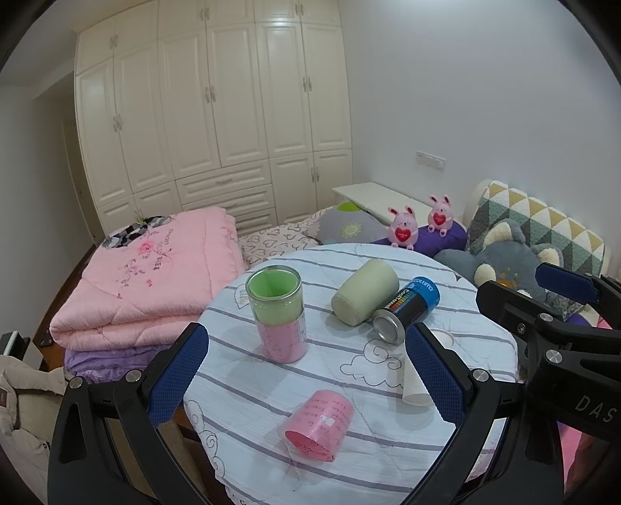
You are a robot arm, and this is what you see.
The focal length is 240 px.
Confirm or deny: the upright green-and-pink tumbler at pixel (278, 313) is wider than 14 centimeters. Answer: no
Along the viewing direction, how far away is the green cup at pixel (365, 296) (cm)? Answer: 35.3 centimeters
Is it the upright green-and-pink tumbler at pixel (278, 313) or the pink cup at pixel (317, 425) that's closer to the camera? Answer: the pink cup
